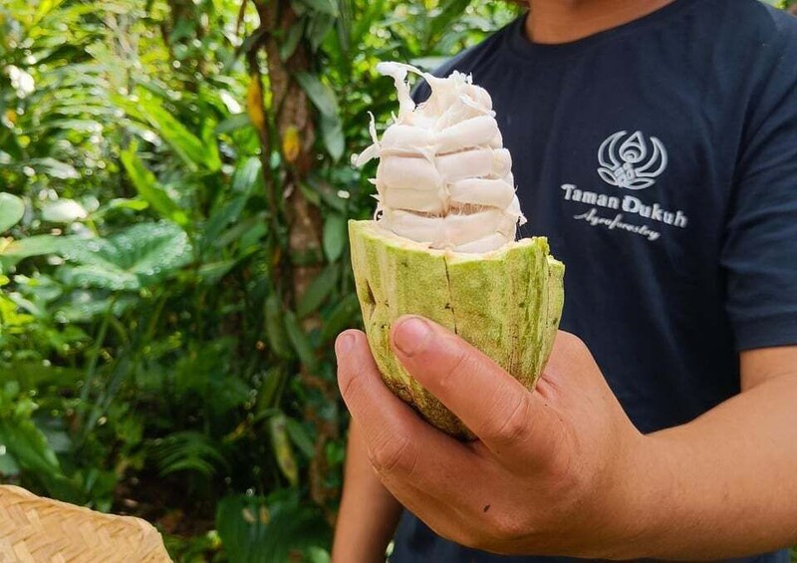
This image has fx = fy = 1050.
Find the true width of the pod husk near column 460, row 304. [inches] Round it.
3
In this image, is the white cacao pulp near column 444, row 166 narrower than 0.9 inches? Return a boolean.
False
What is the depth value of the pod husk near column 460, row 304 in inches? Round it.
16
